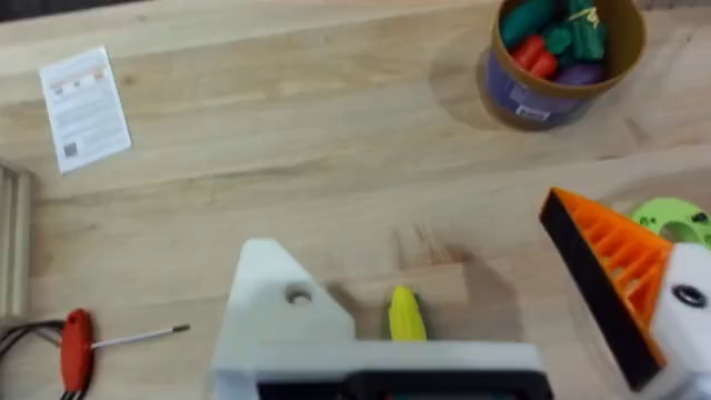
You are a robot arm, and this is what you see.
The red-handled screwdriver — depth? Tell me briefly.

Approximately 42.0cm.

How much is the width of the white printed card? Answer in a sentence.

I'd say 9.9cm.

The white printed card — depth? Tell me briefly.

55.2cm, roughly.

